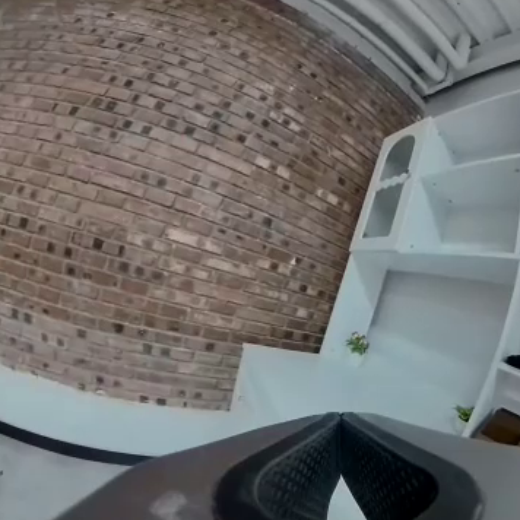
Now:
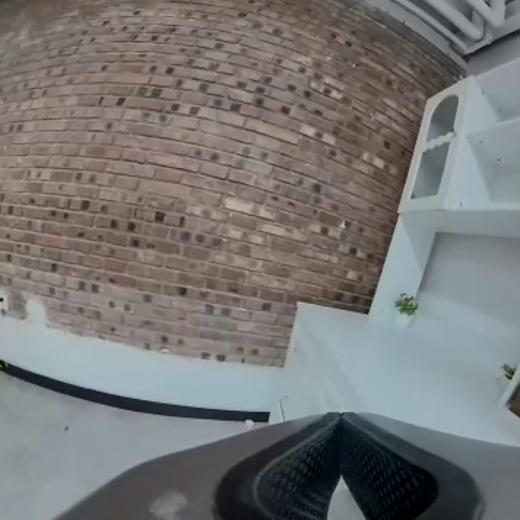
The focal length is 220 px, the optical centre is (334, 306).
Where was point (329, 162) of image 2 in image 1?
[281, 196]
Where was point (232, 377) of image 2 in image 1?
[173, 422]
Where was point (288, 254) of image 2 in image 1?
[234, 291]
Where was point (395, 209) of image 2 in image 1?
[346, 247]
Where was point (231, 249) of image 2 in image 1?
[172, 283]
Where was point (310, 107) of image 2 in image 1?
[267, 137]
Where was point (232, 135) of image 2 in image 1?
[183, 160]
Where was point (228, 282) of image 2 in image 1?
[168, 320]
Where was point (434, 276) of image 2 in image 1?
[385, 314]
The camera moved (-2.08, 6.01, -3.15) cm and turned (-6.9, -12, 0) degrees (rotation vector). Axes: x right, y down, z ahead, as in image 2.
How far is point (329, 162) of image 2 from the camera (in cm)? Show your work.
Match in image 1: (281, 196)
Lens distortion: too large to triangulate
Estimated depth ≈ 88.6 cm
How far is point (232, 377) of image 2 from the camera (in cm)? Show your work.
Match in image 1: (173, 422)
Lens distortion: too large to triangulate
Estimated depth ≈ 102.5 cm
